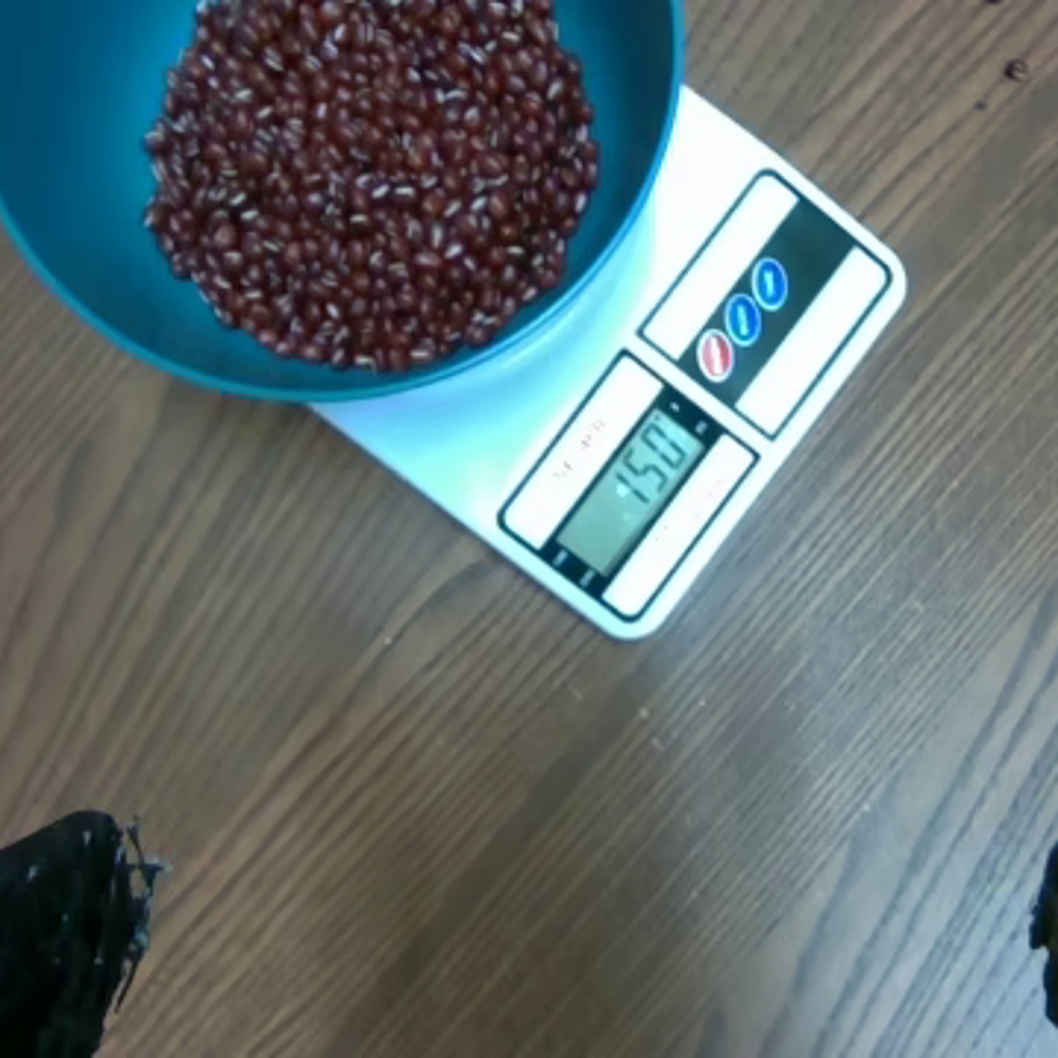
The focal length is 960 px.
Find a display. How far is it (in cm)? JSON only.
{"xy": [645, 474], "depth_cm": 30.1}
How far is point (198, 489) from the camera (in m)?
0.316
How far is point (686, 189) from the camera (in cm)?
29.8
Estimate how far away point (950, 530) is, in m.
0.318
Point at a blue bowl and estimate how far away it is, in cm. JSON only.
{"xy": [63, 60], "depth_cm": 24.5}
